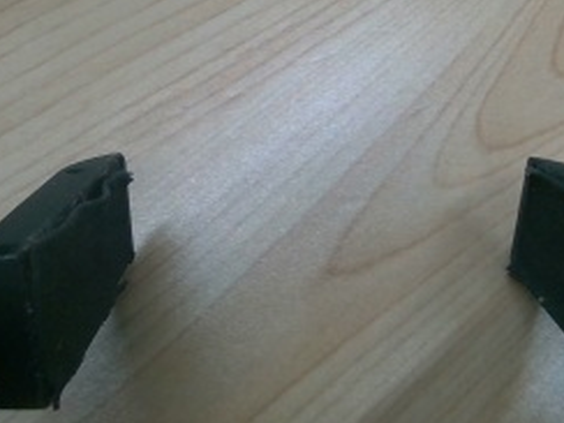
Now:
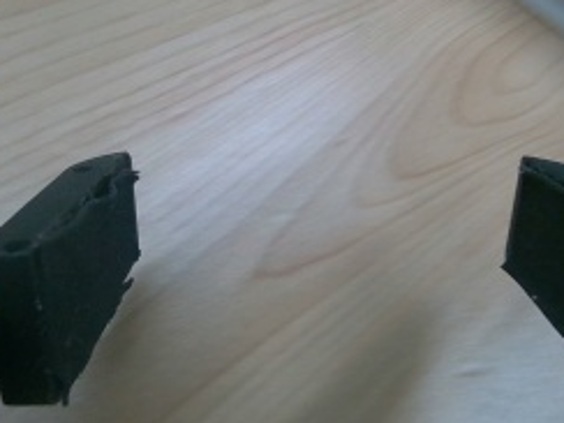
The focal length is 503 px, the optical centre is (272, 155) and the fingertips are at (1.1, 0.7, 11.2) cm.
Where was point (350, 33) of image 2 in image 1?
out of view
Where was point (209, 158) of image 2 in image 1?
[269, 142]
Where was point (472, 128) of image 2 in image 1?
out of view
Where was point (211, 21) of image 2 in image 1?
out of view
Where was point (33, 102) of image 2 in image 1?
[84, 97]
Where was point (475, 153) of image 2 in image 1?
out of view
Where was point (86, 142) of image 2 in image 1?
[139, 134]
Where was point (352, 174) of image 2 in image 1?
[433, 149]
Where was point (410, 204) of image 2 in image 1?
[505, 180]
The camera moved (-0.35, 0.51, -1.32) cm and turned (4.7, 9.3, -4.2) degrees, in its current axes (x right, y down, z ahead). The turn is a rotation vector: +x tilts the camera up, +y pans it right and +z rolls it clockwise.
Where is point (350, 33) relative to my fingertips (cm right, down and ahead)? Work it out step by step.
Match in image 1: out of view, so can't triangulate
Depth by eye ≈ 15.9 cm
Right of the camera = (x − centre x) × depth / focal length = (350 − 272) × 15.9 / 503 = 2.5 cm
Down from the camera = (y − centre y) × depth / focal length = (33 − 155) × 15.9 / 503 = -3.9 cm
From the fingertips = (right, down, depth) − fingertips = (2.5, -3.9, 15.9) − (1.1, 0.7, 11.2) = (1.4, -4.6, 4.7) cm
If I closed now, would that point be between the fingertips? no
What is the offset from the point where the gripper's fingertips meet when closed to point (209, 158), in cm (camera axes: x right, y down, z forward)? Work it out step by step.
Match in image 1: (269, 142)
Lens distortion: small
Without the rotation = (269, 142) rotated by (-4.7, -9.3, 4.2) degrees = (186, 180)
Disparity in x = 186 − 209 = -23 px
Pixels from centre = 186 − 272 = -86 px
Depth = (focal length × move right − pixels from centre × move ahead) / disparity = (503 × (-0.35) − (-86) × (-1.32)) / (-23) = (-176.05 − 113.52) / (-23) = -289.57 / (-23) = 12.6 cm
Right of the camera = (x − centre x) × depth / focal length = (209 − 272) × 12.6 / 503 = -1.6 cm
Down from the camera = (y − centre y) × depth / focal length = (158 − 155) × 12.6 / 503 = 0.1 cm
From the fingertips = (right, down, depth) − fingertips = (-1.6, 0.1, 12.6) − (1.1, 0.7, 11.2) = (-2.7, -0.6, 1.4) cm
If I closed now, would that point be between the fingertips? maybe
